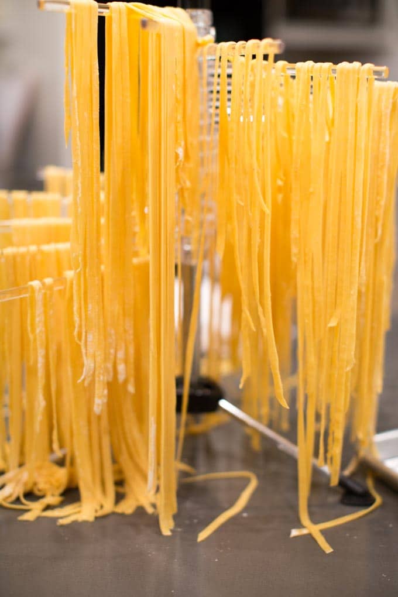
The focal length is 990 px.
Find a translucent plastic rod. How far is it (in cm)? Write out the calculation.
Location: (376, 71)
Endpoints: (287, 69), (387, 72)
Apparent size = sqrt((387 - 287)**2 + (72 - 69)**2) = 100 px
True size ~ 10.0 cm
Depth = focal length * true size / apparent size = 990 * 10.0 / 100 = 99.0 cm
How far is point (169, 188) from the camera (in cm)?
95.5
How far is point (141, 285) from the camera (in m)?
1.056
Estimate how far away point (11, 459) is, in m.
1.072
